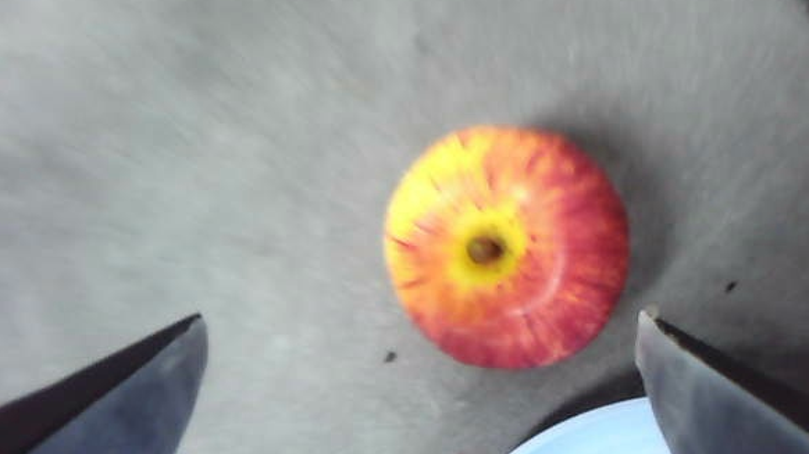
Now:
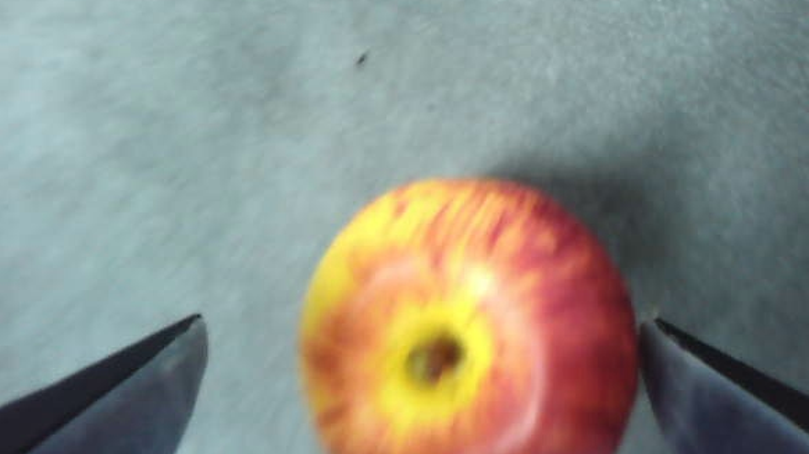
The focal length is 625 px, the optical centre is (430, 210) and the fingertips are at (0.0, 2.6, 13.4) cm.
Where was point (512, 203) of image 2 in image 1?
[543, 141]
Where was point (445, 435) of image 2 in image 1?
[493, 295]
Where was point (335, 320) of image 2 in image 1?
[416, 219]
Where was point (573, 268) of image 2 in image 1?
[585, 187]
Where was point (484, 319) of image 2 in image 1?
[523, 218]
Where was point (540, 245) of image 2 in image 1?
[563, 170]
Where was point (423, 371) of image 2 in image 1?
[478, 254]
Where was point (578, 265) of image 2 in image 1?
[589, 185]
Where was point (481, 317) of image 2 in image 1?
[521, 216]
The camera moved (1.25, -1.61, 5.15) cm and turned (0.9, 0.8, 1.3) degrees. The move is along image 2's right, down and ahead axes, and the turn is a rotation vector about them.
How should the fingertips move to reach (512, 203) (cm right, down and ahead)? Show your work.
Match in image 1: (543, 141)
Lens distortion: small
With the camera's turn undone = (543, 141) rotated by (-0.9, -0.8, -1.3) degrees = (532, 149)
Shift in y = 149 − 203 = -54 px
Pixels from centre = 149 − 210 = -61 px
Depth = (focal length × move down − pixels from centre × move ahead) ÷ shift = (625 × (-1.61) − (-61) × 5.15) ÷ (-54) = (-1006.25 − (-314.15)) ÷ (-54) = -692.1 ÷ (-54) = 12.8 cm
Right of the camera = (x − centre x) × depth ÷ focal length = (512 − 430) × 12.8 ÷ 625 = 1.7 cm
Down from the camera = (y − centre y) × depth ÷ focal length = (203 − 210) × 12.8 ÷ 625 = -0.1 cm
Offset = (right, down, depth) − fingertips = (1.7, -0.1, 12.8) − (0.0, 2.6, 13.4) = (1.7, -2.7, -0.6) cm
Between the fingers? no
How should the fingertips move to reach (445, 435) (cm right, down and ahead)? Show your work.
Match in image 1: (493, 295)
Lens distortion: small
With the camera's turn undone = (493, 295) rotated by (-0.9, -0.8, -1.3) degrees = (486, 304)
Shift in y = 304 − 435 = -131 px
Pixels from centre = 304 − 210 = 94 px
Depth = (focal length × move down − pixels from centre × move ahead) ÷ shift = (625 × (-1.61) − 94 × 5.15) ÷ (-131) = (-1006.25 − 484.1) ÷ (-131) = -1490.35 ÷ (-131) = 11.4 cm
Right of the camera = (x − centre x) × depth ÷ focal length = (445 − 430) × 11.4 ÷ 625 = 0.3 cm
Down from the camera = (y − centre y) × depth ÷ focal length = (435 − 210) × 11.4 ÷ 625 = 4.1 cm
Offset = (right, down, depth) − fingertips = (0.3, 4.1, 11.4) − (0.0, 2.6, 13.4) = (0.3, 1.5, -2.0) cm
Between the fingers? yes
